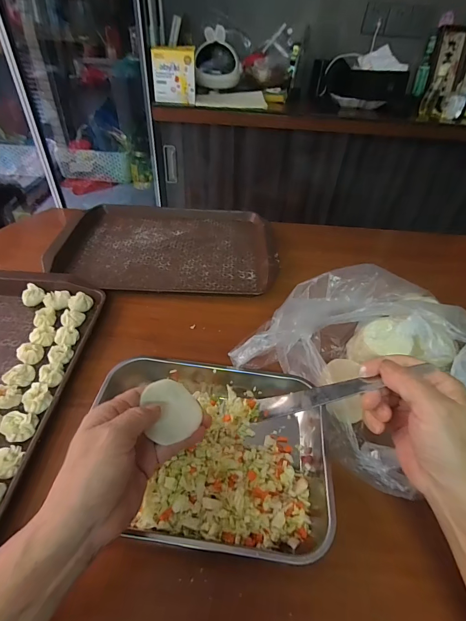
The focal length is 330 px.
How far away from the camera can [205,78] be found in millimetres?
1276

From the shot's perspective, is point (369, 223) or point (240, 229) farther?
point (369, 223)

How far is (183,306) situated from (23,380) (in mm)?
242

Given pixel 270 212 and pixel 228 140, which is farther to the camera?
pixel 270 212

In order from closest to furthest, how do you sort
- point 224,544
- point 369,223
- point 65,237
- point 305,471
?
point 224,544
point 305,471
point 65,237
point 369,223

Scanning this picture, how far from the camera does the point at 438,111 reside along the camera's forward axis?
125.7cm

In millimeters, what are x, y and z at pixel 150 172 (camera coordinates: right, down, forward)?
(-354, -592, 1394)

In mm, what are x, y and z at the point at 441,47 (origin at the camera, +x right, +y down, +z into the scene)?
(841, -1061, 1311)

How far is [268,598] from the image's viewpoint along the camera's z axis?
0.923 feet

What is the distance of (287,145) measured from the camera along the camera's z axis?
1285 mm

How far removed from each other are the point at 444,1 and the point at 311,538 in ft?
6.203

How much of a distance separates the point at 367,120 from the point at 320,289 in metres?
1.139

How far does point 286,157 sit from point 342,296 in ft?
3.394

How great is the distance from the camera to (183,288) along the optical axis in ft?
1.874

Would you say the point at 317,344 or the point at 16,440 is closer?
the point at 16,440

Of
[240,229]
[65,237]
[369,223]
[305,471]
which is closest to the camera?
[305,471]

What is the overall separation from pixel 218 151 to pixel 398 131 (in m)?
0.706

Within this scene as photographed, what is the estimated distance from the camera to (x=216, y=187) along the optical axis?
4.527ft

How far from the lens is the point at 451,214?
1.510 meters

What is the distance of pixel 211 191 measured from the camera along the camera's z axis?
4.565 ft

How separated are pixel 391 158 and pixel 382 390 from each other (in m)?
1.329

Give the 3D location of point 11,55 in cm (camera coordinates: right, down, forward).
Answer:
(-75.3, -86.7, 110.7)

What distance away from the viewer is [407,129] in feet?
4.181
